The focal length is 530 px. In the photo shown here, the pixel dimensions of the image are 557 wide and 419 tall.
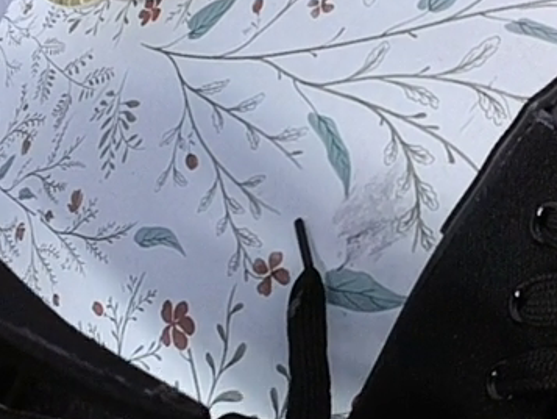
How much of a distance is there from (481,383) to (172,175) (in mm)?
153

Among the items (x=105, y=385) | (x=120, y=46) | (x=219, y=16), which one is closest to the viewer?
(x=105, y=385)

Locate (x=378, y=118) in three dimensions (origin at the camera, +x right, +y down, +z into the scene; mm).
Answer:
(32, -30, 168)

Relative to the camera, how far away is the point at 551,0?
143mm

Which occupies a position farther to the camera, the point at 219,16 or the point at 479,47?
the point at 219,16

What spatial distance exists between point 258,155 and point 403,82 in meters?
0.058

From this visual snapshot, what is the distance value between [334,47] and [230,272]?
8.8 cm

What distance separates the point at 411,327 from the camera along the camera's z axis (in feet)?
0.379

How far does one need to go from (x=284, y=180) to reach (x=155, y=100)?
3.51 inches

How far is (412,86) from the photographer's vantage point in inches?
6.43

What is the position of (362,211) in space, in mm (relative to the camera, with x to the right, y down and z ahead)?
(26, 1, 163)

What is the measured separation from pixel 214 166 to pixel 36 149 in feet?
0.493

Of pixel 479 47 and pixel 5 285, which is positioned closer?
pixel 5 285

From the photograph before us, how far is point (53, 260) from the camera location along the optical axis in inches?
9.99

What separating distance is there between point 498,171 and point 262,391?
0.336 ft

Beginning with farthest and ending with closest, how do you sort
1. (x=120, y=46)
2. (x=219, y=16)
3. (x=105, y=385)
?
(x=120, y=46) → (x=219, y=16) → (x=105, y=385)

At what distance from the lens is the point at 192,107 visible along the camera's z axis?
22.0 cm

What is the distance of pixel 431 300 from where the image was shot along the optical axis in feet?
0.374

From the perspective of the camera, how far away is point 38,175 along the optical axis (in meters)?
0.285

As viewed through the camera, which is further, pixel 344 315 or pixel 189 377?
pixel 189 377

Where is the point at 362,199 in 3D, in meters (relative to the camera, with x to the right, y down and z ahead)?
(0.026, -0.003, 0.164)

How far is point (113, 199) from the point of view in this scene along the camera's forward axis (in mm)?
235

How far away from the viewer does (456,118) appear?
152mm
